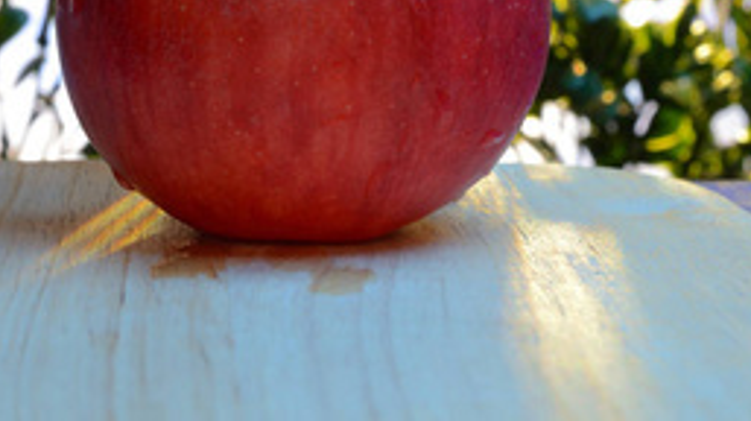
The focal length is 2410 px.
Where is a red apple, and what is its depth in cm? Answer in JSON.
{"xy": [305, 16], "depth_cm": 38.0}
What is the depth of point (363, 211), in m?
0.396
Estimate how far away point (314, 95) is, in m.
0.382
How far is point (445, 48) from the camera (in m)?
0.386
